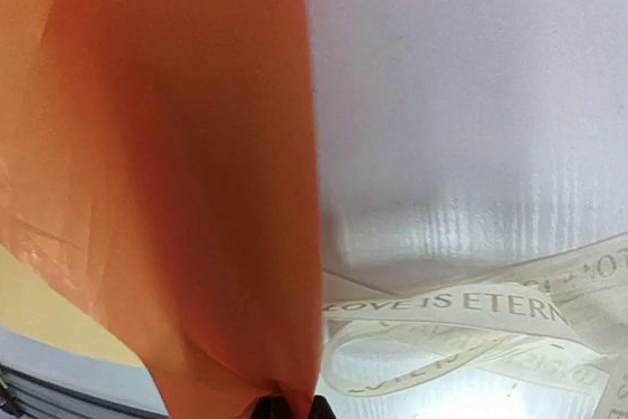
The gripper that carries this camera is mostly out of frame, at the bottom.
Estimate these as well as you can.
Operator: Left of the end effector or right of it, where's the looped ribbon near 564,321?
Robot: Right.
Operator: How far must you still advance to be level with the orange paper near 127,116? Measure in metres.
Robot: 0.086 m.
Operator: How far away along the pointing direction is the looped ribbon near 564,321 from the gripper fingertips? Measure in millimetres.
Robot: 35 mm.
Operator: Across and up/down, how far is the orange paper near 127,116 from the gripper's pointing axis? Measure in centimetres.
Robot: 6.8 cm to the left; 6.1 cm up.
